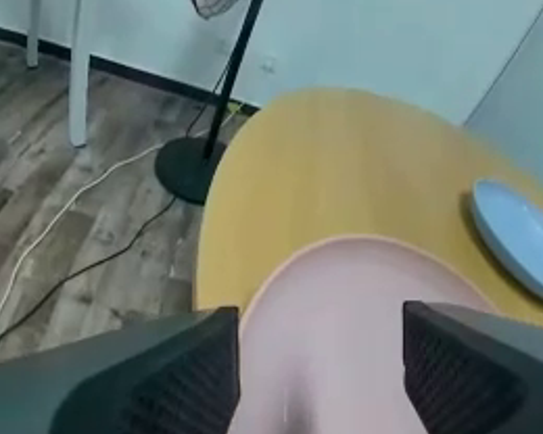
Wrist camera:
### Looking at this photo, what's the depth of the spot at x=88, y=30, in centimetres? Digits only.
87.8

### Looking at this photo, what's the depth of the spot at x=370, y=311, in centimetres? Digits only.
23.3

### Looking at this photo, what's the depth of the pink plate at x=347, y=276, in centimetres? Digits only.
24.0

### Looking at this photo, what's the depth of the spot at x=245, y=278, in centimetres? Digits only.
23.9

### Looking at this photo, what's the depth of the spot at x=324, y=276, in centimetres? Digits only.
23.2

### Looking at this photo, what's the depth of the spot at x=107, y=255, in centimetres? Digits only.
97.9

